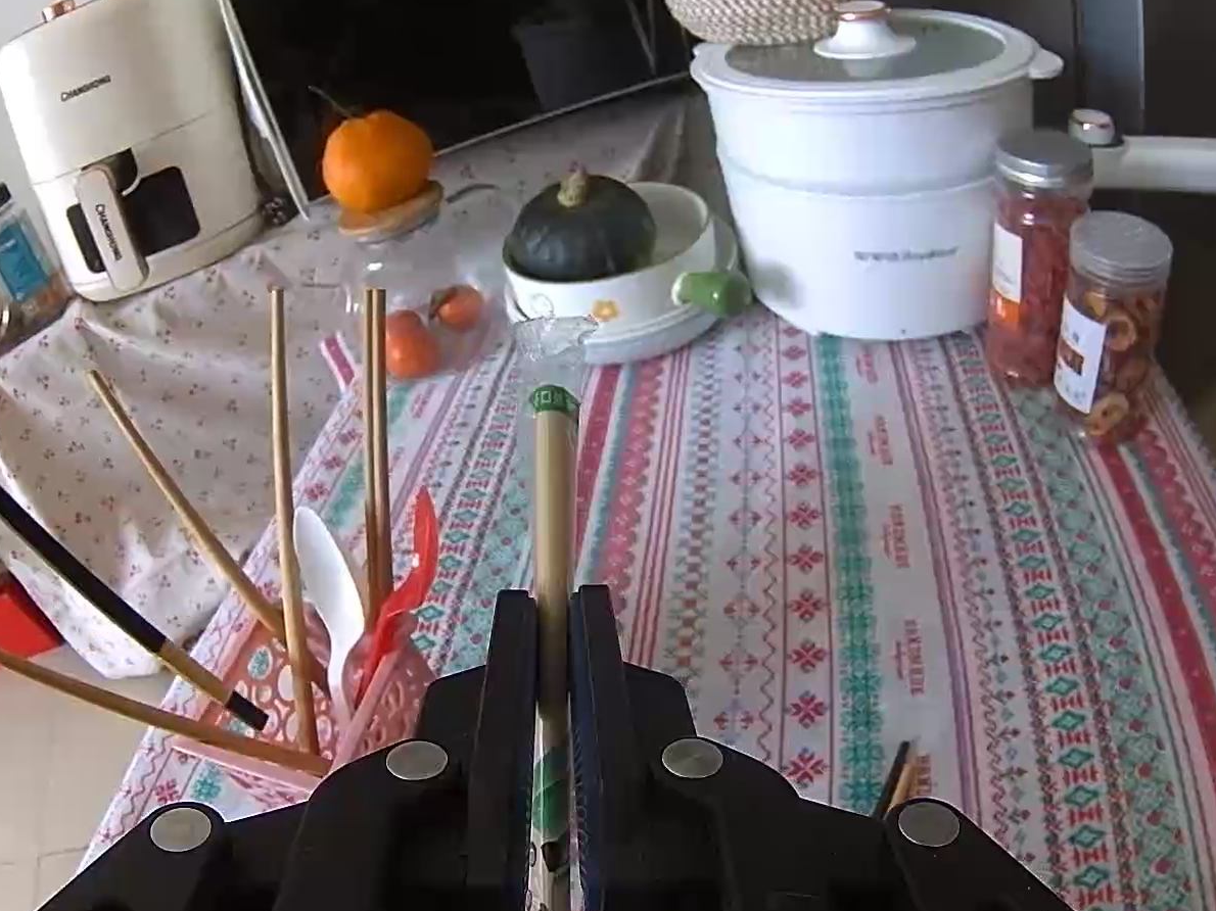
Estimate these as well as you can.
If the photo were cut vertically halfway between the squash located at (587, 226) and the wooden chopstick located at (296, 645), would the wooden chopstick located at (296, 645) be on the right or left piece?

left

Which sideways nudge to the squash located at (587, 226) is the risky one with the wooden chopstick located at (296, 645) nearby, right or left from the camera's view?

left

